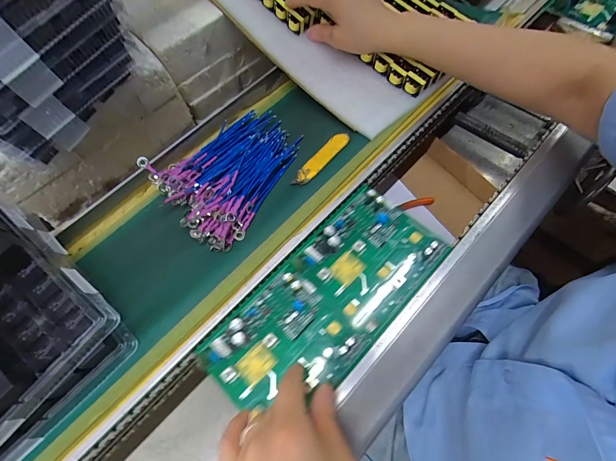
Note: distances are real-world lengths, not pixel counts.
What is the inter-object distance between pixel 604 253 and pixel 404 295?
0.487 m

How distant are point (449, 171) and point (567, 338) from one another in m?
0.323

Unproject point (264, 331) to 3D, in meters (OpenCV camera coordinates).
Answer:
(-0.044, 0.101, 0.307)

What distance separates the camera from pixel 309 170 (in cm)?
36.2

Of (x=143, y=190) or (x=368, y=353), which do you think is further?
(x=143, y=190)

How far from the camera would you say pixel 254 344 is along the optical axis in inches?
11.92

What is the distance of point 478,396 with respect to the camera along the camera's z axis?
27.4cm

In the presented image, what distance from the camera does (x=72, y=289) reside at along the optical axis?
27.4cm

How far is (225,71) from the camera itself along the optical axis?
1.647 ft

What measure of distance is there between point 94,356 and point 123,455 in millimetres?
181

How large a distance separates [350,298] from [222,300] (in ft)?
0.435

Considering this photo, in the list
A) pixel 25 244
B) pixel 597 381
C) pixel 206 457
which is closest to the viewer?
pixel 597 381

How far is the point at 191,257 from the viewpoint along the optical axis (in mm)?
341

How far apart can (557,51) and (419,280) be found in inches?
10.71

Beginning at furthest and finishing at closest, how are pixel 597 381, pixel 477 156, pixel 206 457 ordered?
pixel 477 156 > pixel 206 457 > pixel 597 381

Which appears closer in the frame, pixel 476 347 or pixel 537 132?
pixel 476 347

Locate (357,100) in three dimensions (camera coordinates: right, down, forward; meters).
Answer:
(0.063, -0.166, 0.389)

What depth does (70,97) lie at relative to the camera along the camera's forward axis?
31.1 centimetres

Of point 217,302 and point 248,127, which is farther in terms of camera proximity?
point 248,127

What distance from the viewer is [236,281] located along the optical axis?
32.1cm

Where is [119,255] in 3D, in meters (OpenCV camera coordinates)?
(-0.222, 0.030, 0.359)

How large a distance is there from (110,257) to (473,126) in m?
0.540

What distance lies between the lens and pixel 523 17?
463 mm
